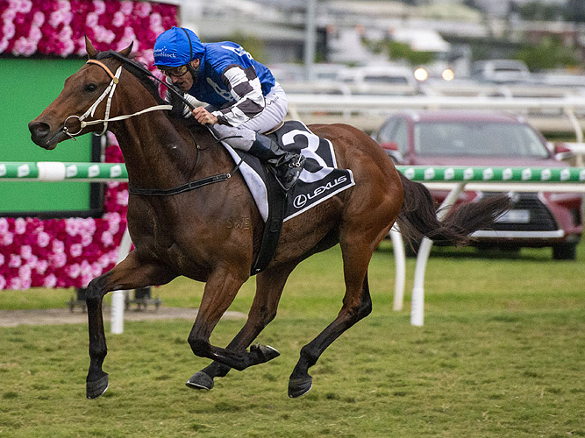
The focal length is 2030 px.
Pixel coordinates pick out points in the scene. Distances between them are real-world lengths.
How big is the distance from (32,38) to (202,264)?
549 centimetres

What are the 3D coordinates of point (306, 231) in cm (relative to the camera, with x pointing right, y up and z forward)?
(7, -6, 1011)

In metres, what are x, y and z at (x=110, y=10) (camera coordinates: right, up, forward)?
(-1.32, 1.52, 14.75)

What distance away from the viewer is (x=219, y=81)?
955cm

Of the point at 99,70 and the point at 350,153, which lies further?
the point at 350,153

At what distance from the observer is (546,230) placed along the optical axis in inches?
801

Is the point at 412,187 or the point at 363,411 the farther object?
the point at 412,187

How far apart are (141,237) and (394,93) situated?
3366cm

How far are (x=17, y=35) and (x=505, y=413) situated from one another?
5.88 meters

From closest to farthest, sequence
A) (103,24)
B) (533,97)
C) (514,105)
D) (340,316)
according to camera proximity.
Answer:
(340,316)
(103,24)
(514,105)
(533,97)

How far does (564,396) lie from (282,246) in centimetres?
165

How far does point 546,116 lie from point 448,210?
1266 inches

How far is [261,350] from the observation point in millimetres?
9866

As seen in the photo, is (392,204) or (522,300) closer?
(392,204)

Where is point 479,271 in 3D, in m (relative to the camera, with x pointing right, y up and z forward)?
(1.81, -0.51, 19.75)

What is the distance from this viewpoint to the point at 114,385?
34.8ft

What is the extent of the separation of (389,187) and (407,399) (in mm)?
1275

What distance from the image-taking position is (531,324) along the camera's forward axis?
14.3 m

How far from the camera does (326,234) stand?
10618 mm

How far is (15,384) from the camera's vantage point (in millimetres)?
10484

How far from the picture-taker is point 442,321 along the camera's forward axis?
47.4 ft

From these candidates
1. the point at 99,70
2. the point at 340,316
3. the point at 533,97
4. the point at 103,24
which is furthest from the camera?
the point at 533,97

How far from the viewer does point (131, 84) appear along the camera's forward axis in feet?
29.1
